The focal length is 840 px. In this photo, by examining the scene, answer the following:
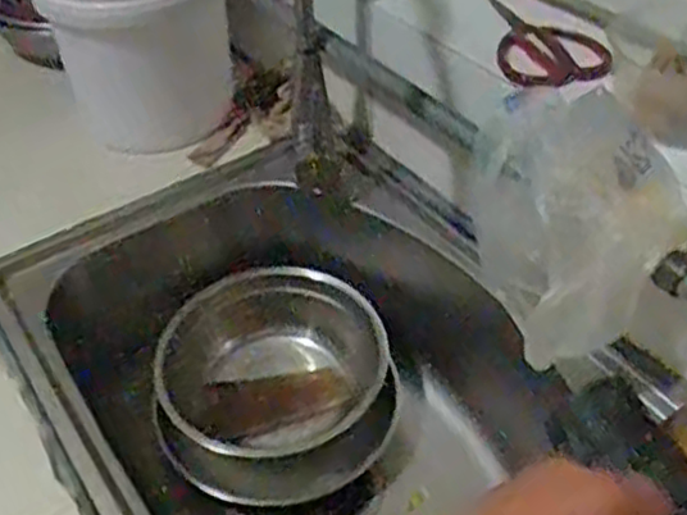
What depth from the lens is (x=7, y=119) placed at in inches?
41.99

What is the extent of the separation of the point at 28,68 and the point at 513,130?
63.1cm

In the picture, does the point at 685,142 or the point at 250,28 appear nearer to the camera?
the point at 685,142

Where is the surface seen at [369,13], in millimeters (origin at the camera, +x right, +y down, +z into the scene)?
(25, -234, 810)

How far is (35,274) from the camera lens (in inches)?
32.08

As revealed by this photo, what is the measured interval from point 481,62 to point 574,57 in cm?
8.7

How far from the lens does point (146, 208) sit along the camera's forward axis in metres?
0.866

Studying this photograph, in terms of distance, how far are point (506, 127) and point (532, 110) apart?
0.023 meters

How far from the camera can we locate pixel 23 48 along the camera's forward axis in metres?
0.963

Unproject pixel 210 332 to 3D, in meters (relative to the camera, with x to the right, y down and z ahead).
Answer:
(-0.146, 0.082, 0.922)

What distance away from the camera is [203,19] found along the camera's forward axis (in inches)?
37.32

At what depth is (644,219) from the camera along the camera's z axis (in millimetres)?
573

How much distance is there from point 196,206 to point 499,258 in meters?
0.348

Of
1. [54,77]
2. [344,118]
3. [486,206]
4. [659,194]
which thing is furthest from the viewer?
[54,77]

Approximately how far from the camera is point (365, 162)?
35.15 inches

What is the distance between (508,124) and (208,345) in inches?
17.44

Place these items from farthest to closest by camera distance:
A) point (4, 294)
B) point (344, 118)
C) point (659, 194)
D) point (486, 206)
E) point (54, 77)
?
point (54, 77) → point (344, 118) → point (4, 294) → point (486, 206) → point (659, 194)

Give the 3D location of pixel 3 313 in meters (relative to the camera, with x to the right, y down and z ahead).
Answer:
(-0.328, 0.054, 0.807)

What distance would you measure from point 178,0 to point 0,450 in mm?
488

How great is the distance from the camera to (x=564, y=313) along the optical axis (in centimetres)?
60.2

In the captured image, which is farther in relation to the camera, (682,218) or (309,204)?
(309,204)

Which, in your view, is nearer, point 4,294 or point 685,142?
point 685,142

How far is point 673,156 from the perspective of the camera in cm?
58.3
